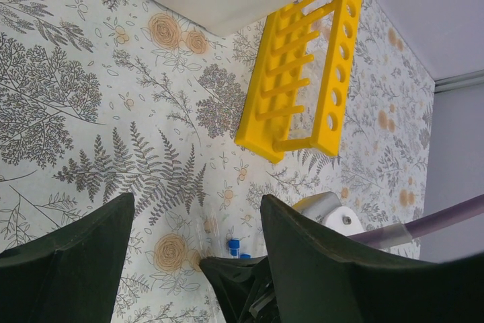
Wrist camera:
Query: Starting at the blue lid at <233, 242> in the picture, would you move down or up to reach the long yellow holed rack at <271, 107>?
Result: up
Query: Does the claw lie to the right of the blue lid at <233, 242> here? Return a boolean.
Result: False
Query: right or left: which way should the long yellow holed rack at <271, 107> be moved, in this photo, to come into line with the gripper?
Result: left
